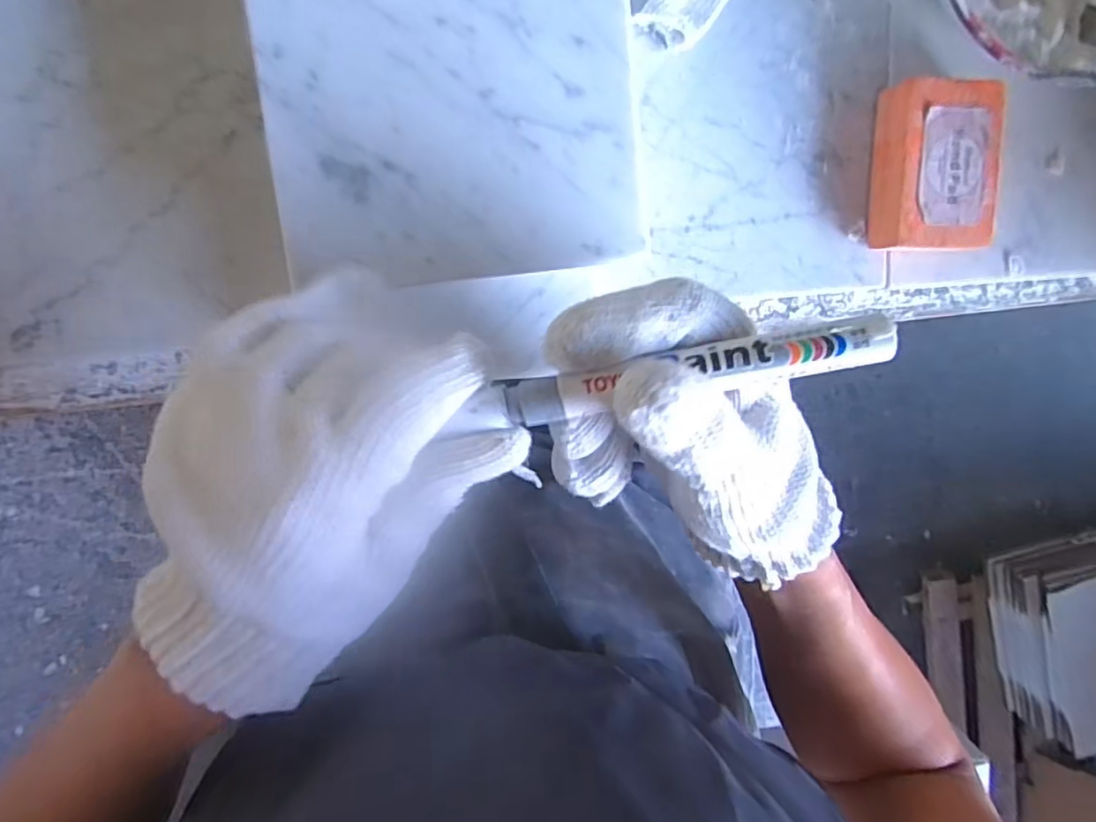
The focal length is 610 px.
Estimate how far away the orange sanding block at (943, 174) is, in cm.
35.8
